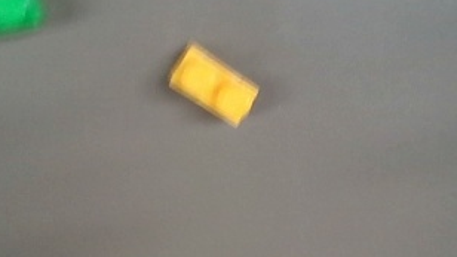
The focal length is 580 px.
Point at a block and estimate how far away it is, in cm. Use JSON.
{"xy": [201, 77], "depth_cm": 42.8}
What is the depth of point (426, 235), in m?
0.539
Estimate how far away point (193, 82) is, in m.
0.427
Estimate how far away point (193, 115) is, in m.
0.478
